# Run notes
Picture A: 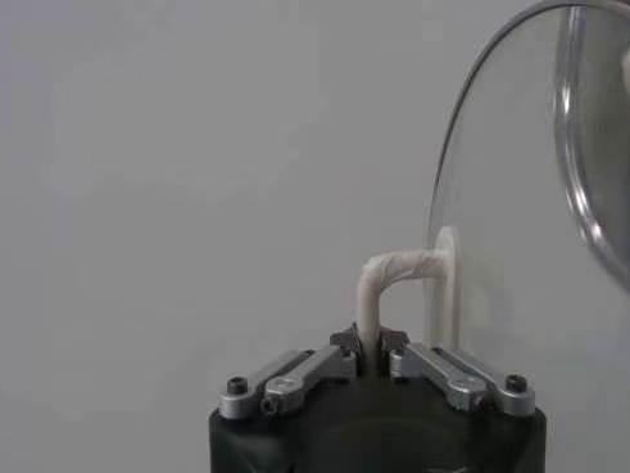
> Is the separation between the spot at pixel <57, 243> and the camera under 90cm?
Yep
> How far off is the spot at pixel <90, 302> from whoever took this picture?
The camera is 56.4cm from the spot at pixel <90, 302>.
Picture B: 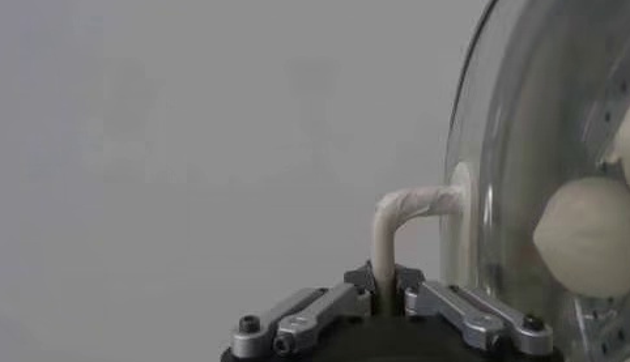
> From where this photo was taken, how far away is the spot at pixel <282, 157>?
It's 53.0cm away.
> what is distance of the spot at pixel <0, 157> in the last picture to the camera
Depth: 53.4cm.
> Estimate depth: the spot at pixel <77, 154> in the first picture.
Looks like 55.3cm.
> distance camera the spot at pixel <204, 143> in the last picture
Roughly 53.1cm.
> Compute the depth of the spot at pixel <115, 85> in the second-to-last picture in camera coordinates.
That's 54.5cm.
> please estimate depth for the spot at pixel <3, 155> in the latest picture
Roughly 53.3cm from the viewpoint.
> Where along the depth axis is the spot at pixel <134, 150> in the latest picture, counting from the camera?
53.1cm, roughly.
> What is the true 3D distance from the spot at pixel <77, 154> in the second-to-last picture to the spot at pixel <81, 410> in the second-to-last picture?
roughly 33.1cm
